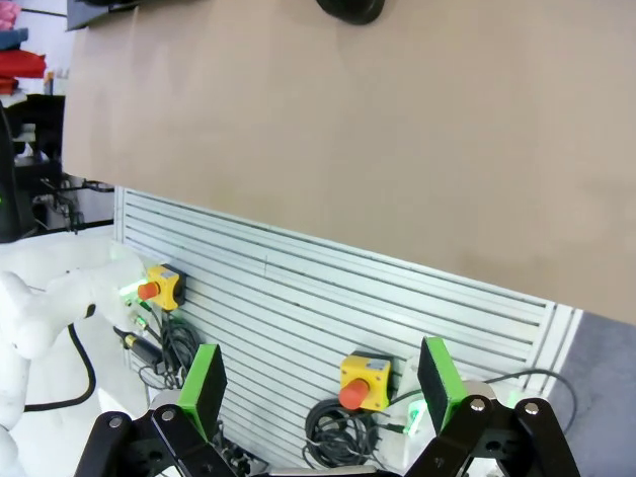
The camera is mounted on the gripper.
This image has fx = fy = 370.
nearest to cam (the surface at (206,189)|the surface at (29,269)): the surface at (206,189)
further back: the surface at (362,78) or the surface at (92,139): the surface at (92,139)
the surface at (204,309) camera range: 31 inches
more distant of the surface at (475,147) / the surface at (528,371): the surface at (528,371)
point-to-point distance the surface at (362,78)–the surface at (206,189): 11 inches
